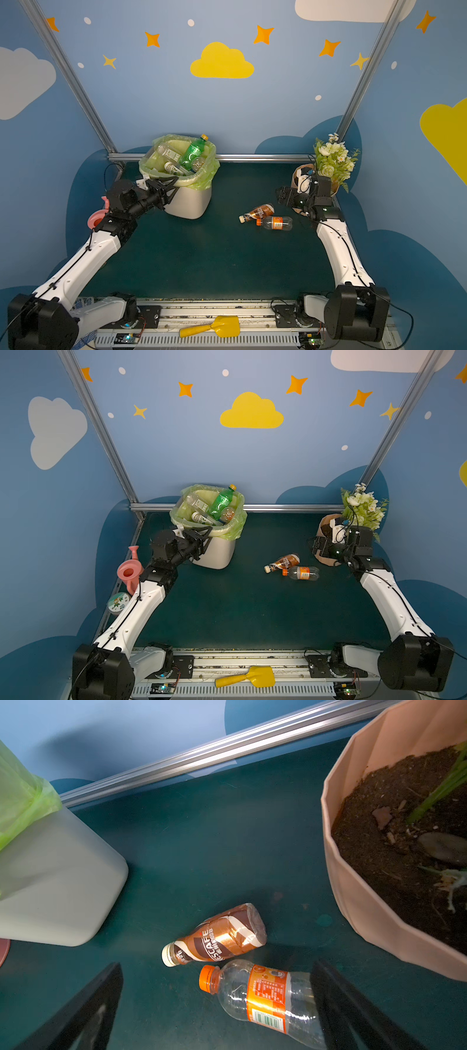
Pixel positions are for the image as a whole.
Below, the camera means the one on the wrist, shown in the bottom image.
### Identify whether the brown white-capped bottle near column 216, row 937 is left or right of the gripper in the image.
Right

### What is the depth gap between the gripper fingertips and the brown white-capped bottle near column 216, row 937, along the approach direction only?
Approx. 5.1 inches

